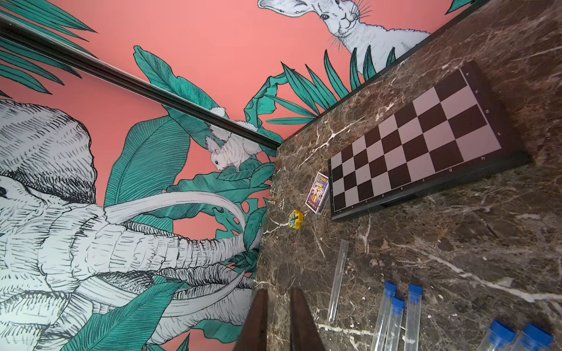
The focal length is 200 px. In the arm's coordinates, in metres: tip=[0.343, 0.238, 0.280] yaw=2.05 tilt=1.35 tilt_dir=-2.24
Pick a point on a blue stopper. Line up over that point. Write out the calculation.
Blue stopper: pixel (502, 335)
Where the gripper would land: (509, 317)
Error right in the image ~ -0.010 m
Error up in the image ~ -0.014 m
Image right, in the arm's axes = (cos(yaw), sin(yaw)) = (cos(2.05), sin(2.05)) = (-0.461, 0.887)
Image up, in the arm's axes = (-sin(yaw), cos(yaw)) = (-0.887, -0.461)
Move = error right * image right + error up * image up = -0.010 * (-0.461, 0.887) + (-0.014) * (-0.887, -0.461) = (0.017, -0.002) m
Goal = tip + move = (0.343, 0.238) + (0.017, -0.002) = (0.360, 0.236) m
Length of the move = sqrt(0.017**2 + (-0.002)**2) = 0.017 m
Lined up to begin with (within 0.02 m)? 0.017 < 0.02, so yes
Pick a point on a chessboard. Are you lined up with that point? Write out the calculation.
Chessboard: pixel (447, 140)
Where the gripper would land: (509, 317)
Error right in the image ~ 0.043 m (measured parallel to the ground, though from here the point appears left of the landing spot)
Error up in the image ~ 0.182 m
Image right, in the arm's axes = (cos(yaw), sin(yaw)) = (cos(2.05), sin(2.05)) = (-0.461, 0.887)
Image up, in the arm's axes = (-sin(yaw), cos(yaw)) = (-0.887, -0.461)
Move = error right * image right + error up * image up = 0.043 * (-0.461, 0.887) + 0.182 * (-0.887, -0.461) = (-0.181, -0.046) m
Goal = tip + move = (0.343, 0.238) + (-0.181, -0.046) = (0.162, 0.192) m
Length of the move = sqrt((-0.181)**2 + (-0.046)**2) = 0.187 m
Lined up (within 0.02 m)? 0.187 >= 0.02, so no
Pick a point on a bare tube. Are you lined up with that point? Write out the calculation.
Bare tube: pixel (344, 244)
Where the gripper would land: (509, 317)
Error right in the image ~ -0.185 m
Error up in the image ~ 0.125 m
Image right, in the arm's axes = (cos(yaw), sin(yaw)) = (cos(2.05), sin(2.05)) = (-0.461, 0.887)
Image up, in the arm's axes = (-sin(yaw), cos(yaw)) = (-0.887, -0.461)
Move = error right * image right + error up * image up = -0.185 * (-0.461, 0.887) + 0.125 * (-0.887, -0.461) = (-0.026, -0.222) m
Goal = tip + move = (0.343, 0.238) + (-0.026, -0.222) = (0.317, 0.016) m
Length of the move = sqrt((-0.026)**2 + (-0.222)**2) = 0.224 m
Lined up (within 0.02 m)? 0.224 >= 0.02, so no
